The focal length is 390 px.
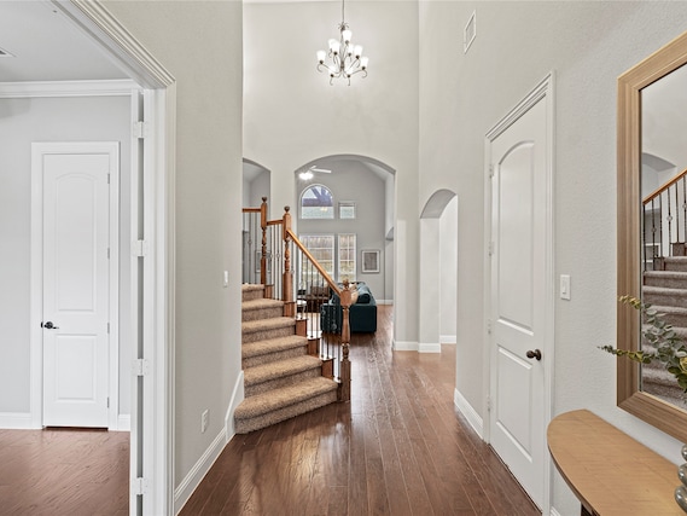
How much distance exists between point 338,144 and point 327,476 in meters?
5.25

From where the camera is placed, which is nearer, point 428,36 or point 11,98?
point 11,98

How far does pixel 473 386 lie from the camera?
3.55 meters

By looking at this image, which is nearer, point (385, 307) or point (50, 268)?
point (50, 268)

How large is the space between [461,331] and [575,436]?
242cm

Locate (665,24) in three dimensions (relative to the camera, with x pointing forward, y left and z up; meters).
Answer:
(1.39, -1.14, 0.82)

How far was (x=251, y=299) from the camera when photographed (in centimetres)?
495

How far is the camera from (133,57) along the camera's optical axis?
1790 mm

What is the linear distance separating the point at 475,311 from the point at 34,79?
4276 millimetres

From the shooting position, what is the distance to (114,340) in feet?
11.2

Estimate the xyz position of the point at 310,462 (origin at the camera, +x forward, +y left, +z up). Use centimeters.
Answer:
(289, 24, -151)

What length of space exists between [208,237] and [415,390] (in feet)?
9.88

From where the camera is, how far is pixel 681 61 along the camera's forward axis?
128cm

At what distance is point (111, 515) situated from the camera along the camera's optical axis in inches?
90.1

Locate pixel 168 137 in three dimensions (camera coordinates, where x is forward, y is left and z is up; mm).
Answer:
(2147, 964, 664)

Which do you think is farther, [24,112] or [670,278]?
[24,112]

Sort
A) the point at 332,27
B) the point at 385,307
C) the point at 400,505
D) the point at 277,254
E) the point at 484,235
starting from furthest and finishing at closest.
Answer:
the point at 385,307 → the point at 332,27 → the point at 277,254 → the point at 484,235 → the point at 400,505

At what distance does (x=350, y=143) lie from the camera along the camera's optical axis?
665 centimetres

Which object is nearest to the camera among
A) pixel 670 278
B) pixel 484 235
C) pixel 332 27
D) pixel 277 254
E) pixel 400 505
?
pixel 670 278

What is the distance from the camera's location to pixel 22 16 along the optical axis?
2.31 meters

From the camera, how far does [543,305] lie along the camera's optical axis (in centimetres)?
226

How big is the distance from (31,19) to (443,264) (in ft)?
19.6

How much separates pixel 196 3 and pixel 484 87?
89.4 inches
